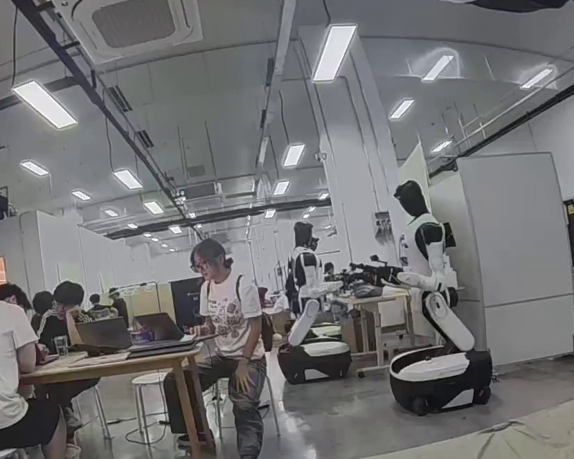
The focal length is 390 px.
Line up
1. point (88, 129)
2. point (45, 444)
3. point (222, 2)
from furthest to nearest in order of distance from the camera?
point (88, 129) → point (222, 2) → point (45, 444)

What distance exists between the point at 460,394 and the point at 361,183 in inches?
166.70

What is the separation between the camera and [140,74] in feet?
21.067

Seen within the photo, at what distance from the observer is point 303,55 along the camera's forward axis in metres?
6.745

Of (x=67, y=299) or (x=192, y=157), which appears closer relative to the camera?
(x=67, y=299)

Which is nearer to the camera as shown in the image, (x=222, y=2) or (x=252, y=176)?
(x=222, y=2)

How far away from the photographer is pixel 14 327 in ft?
4.832

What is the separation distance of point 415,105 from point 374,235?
3.462 metres

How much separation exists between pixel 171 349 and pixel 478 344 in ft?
8.674

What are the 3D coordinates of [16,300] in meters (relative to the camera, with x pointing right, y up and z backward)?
(-1.394, -0.320, -1.690)

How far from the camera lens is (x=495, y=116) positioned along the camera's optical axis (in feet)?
26.210

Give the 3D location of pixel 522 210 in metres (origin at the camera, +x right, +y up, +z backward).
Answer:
(2.010, 0.252, -3.068)

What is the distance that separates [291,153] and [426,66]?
10.648ft

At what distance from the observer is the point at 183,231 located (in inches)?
327.50

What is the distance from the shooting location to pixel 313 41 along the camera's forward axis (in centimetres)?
635.9

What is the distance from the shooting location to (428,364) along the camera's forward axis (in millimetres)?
2442

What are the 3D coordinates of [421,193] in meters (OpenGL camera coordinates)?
(0.950, 0.278, -2.741)

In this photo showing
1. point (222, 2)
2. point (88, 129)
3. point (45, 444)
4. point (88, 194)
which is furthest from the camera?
point (88, 194)

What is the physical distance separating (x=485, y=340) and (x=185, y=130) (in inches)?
275.85

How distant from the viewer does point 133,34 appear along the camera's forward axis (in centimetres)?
298.0

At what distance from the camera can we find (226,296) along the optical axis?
2.247 metres

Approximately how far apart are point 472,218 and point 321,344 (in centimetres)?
182.5
